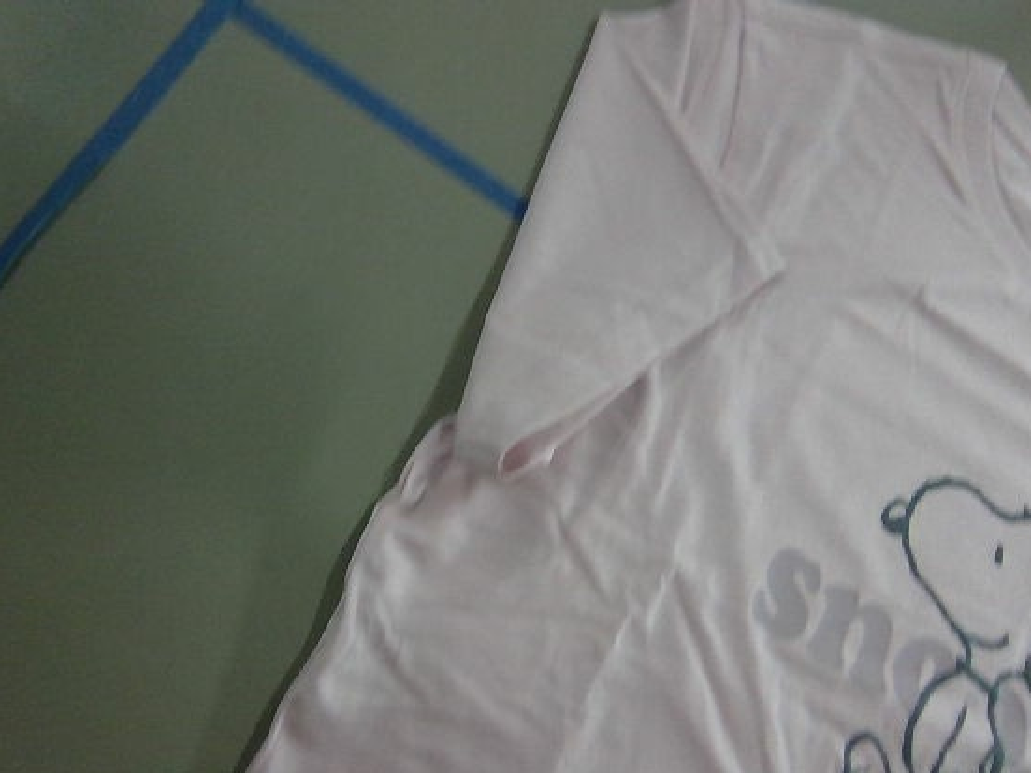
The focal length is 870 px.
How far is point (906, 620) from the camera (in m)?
0.358
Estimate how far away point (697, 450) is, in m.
0.354
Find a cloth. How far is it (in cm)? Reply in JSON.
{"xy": [706, 616], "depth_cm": 33.5}
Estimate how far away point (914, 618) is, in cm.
35.9
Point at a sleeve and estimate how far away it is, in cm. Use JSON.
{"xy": [635, 251], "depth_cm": 37.3}
